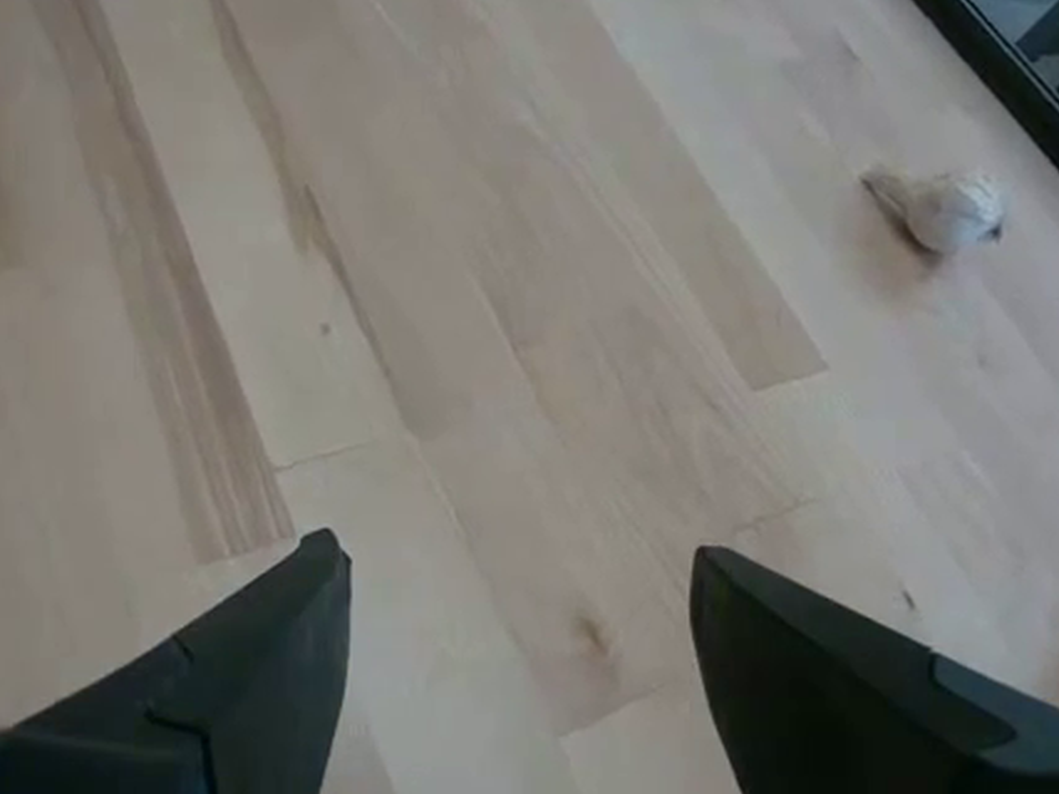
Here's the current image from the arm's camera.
Operator: Does the whitish garlic bulb at 943,207 measure wider than 3 in across? Reply YES or NO.
Robot: NO
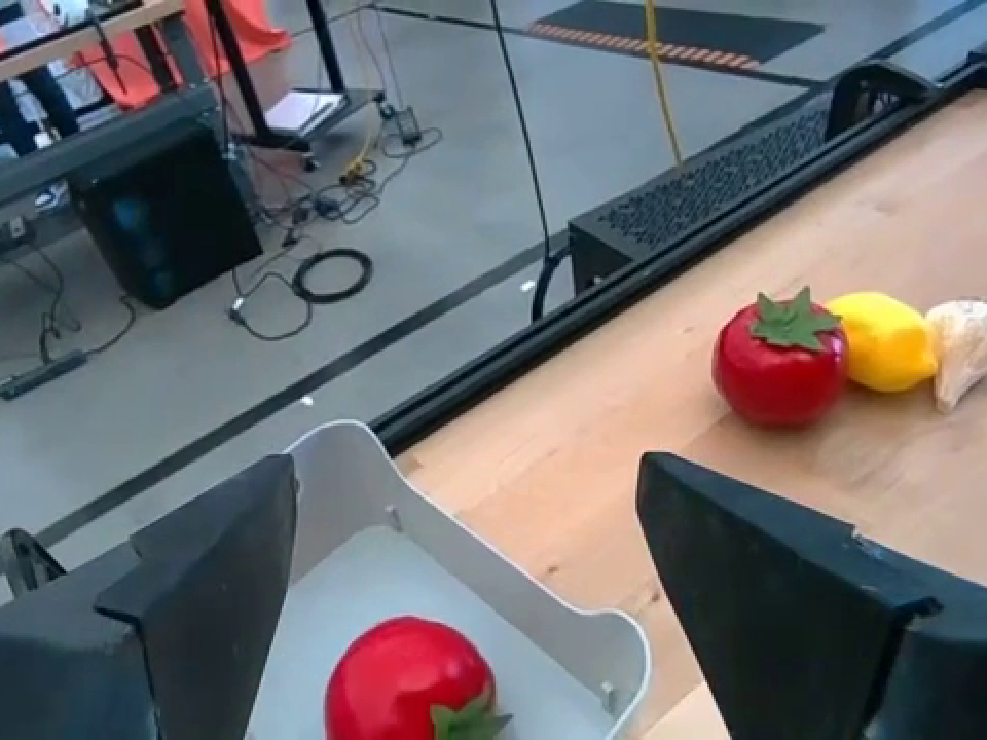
Operator: Does the tomato at 782,348 measure wider than 1.5 in across? Reply YES or NO.
Robot: YES
